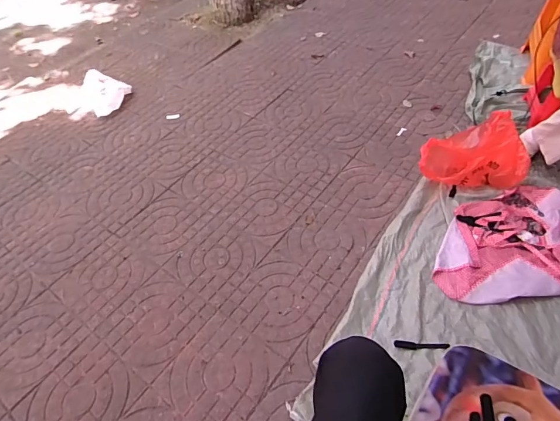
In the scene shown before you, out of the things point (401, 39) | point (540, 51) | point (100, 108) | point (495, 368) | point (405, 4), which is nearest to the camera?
point (495, 368)

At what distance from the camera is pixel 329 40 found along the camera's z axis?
2.04 metres

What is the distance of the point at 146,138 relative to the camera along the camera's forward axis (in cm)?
166.0

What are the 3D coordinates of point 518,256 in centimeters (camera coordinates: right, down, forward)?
(71.4, 13.7, 113.6)

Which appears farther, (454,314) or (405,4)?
(405,4)

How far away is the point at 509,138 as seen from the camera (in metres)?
1.19

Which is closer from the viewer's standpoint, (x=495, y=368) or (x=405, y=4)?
(x=495, y=368)

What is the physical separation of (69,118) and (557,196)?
2.03m

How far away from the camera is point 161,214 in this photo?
1364mm

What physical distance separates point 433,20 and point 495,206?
1360mm

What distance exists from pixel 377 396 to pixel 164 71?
1931mm

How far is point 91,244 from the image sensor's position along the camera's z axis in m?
1.32

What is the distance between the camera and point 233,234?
127.0 centimetres

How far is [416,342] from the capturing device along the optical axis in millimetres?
994

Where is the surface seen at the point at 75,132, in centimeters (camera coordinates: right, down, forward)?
(-93.4, -35.4, 175.2)

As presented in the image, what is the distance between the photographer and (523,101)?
1540 mm

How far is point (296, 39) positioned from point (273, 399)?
5.993 feet

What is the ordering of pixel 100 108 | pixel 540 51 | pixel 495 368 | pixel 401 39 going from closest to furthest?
pixel 495 368 < pixel 540 51 < pixel 100 108 < pixel 401 39

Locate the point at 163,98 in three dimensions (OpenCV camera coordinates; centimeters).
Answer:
(-55.4, -53.3, 182.2)

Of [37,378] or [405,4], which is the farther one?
[405,4]

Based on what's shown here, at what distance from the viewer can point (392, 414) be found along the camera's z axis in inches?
20.39

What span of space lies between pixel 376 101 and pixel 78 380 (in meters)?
1.49

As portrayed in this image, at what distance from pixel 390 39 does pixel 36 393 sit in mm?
2100
